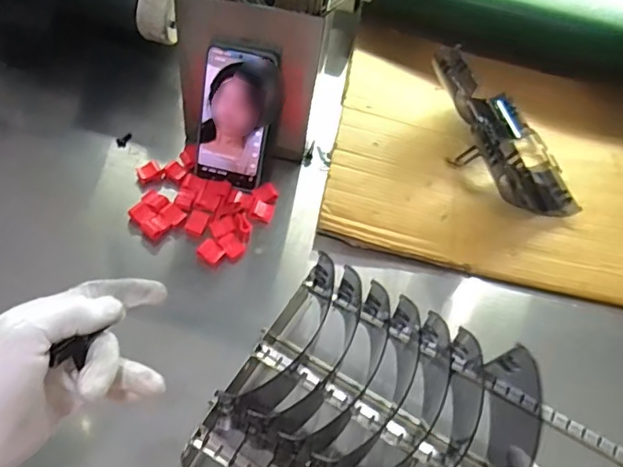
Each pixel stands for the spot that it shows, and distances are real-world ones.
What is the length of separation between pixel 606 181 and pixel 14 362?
0.681 meters

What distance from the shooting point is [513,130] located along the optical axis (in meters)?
0.724

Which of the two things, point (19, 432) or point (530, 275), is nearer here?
point (19, 432)

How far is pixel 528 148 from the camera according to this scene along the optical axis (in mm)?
729

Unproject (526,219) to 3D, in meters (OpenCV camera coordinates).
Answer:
(0.243, -0.017, 0.663)

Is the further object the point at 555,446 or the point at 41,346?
the point at 555,446

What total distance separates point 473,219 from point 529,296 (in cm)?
10.2

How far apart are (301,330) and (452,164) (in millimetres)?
279

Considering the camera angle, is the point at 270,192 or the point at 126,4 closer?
the point at 270,192

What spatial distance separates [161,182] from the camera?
0.646 metres

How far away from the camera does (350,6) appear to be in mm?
784

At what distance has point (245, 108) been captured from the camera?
1.933 ft

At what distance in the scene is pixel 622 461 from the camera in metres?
0.461

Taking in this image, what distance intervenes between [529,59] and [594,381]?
1.393 ft

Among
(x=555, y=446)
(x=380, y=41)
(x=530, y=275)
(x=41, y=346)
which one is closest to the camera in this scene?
(x=41, y=346)

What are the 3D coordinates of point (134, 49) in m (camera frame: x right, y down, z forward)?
(-0.256, -0.266, 0.779)

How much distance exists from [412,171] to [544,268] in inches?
7.05

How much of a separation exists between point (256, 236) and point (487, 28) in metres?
0.428

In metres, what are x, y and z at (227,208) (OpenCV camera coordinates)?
(-0.095, -0.028, 0.615)

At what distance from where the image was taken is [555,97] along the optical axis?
779mm

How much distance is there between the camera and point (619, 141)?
2.478ft

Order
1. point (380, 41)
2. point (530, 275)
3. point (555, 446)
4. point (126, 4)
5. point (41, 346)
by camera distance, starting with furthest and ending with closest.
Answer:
point (380, 41), point (126, 4), point (530, 275), point (555, 446), point (41, 346)

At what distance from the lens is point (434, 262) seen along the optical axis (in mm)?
616
